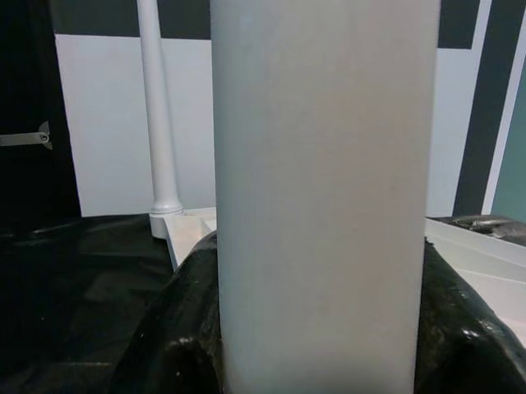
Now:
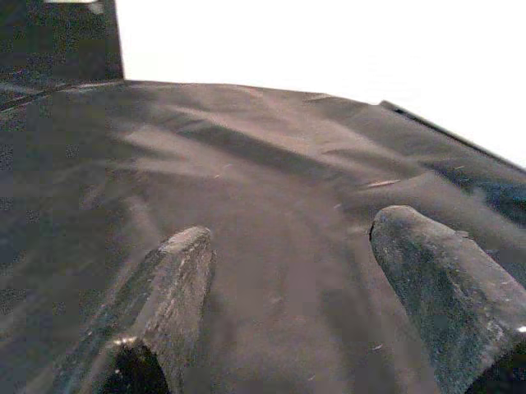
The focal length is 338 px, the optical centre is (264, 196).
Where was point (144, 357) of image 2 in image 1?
on the gripper
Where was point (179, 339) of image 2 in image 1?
on the gripper
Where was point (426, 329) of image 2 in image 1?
on the gripper
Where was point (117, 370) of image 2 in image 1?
on the gripper
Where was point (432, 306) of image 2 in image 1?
on the gripper
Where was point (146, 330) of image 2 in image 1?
on the gripper
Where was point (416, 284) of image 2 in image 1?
on the gripper
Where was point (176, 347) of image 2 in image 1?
on the gripper
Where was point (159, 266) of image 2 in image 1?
on the gripper
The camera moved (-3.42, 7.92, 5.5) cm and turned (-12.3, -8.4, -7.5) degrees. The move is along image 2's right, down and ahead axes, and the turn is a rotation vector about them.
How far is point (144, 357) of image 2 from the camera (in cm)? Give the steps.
Same point in image 1: it moves with the camera, so can't triangulate
Depth by eye ~ 5.9 cm
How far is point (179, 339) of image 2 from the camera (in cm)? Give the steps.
Same point in image 1: it moves with the camera, so can't triangulate
Depth by eye ~ 7.2 cm
